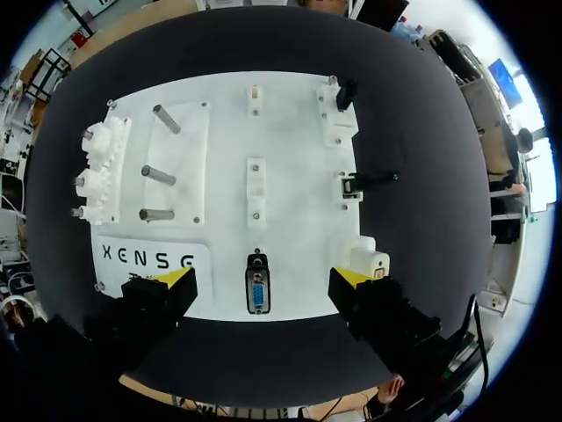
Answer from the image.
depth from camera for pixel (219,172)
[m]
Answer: 0.155m
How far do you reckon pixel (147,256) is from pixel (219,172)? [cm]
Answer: 10.7cm
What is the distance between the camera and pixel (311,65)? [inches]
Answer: 7.0in
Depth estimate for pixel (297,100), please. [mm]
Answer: 164mm
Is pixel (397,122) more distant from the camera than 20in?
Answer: no
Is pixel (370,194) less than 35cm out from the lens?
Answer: yes
